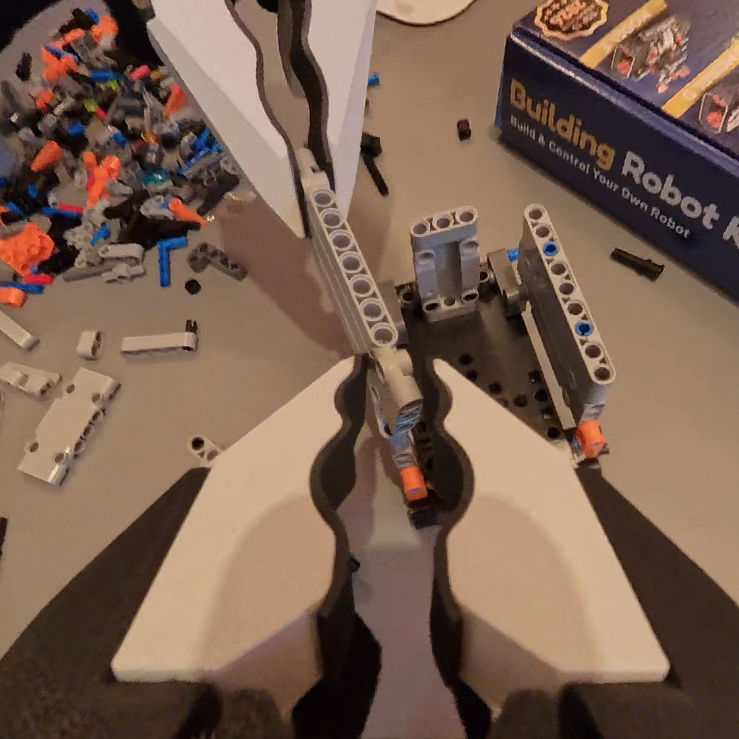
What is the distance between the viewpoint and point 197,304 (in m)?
0.295

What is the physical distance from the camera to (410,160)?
31.3cm

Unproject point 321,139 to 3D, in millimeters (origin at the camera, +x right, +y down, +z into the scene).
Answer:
(-13, -65, 164)

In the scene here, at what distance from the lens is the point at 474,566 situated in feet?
0.241

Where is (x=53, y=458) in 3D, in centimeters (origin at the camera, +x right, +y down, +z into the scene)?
(-14.8, 4.3, 26.0)

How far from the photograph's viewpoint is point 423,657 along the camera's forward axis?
0.199 metres

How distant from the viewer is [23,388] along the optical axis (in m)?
0.285

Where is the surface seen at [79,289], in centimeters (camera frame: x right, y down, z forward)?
(-16.0, -4.2, 31.5)

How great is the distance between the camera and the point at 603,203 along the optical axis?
10.55 inches

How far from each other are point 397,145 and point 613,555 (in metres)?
0.289

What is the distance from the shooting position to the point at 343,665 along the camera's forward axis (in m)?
0.202

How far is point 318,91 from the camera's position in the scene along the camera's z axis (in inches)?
6.54

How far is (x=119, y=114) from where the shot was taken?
37.0 centimetres
